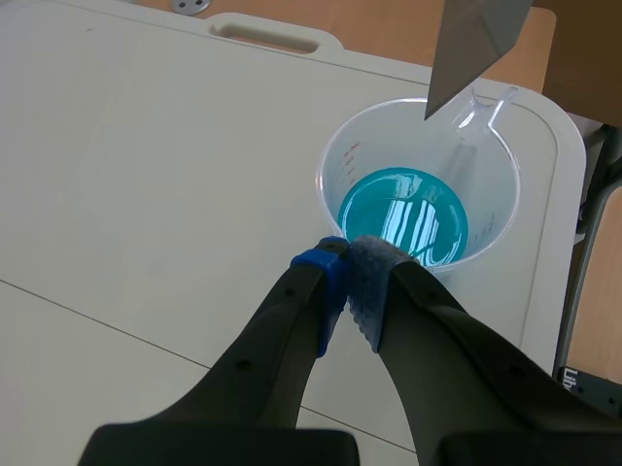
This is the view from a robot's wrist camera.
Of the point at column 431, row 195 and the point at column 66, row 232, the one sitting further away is the point at column 66, row 232.
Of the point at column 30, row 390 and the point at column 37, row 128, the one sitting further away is the point at column 37, row 128.
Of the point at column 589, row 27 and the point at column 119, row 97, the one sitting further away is the point at column 589, row 27.
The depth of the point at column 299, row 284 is 9.6cm.
